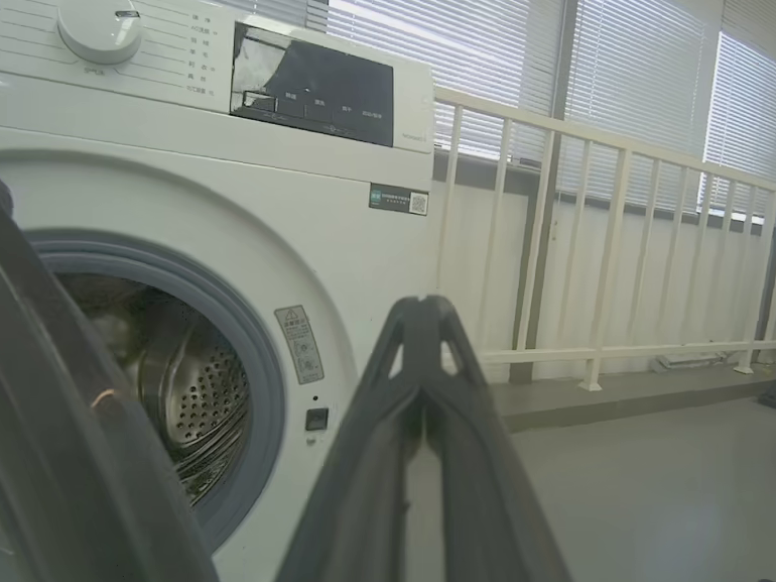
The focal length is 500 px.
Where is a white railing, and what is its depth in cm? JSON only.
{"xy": [680, 334], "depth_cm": 185.1}
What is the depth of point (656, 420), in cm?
165.1
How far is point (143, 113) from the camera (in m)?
0.363
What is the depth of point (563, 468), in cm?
129.1
